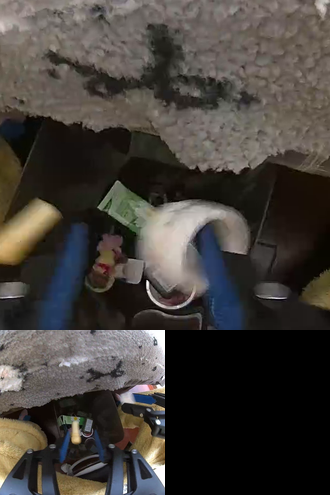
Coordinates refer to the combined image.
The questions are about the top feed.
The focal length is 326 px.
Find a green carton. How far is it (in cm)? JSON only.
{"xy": [125, 207], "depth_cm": 40.7}
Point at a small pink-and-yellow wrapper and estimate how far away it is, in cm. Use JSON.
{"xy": [107, 257], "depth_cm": 40.1}
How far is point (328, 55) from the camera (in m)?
0.086
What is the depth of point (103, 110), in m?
0.191
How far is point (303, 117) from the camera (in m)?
0.119
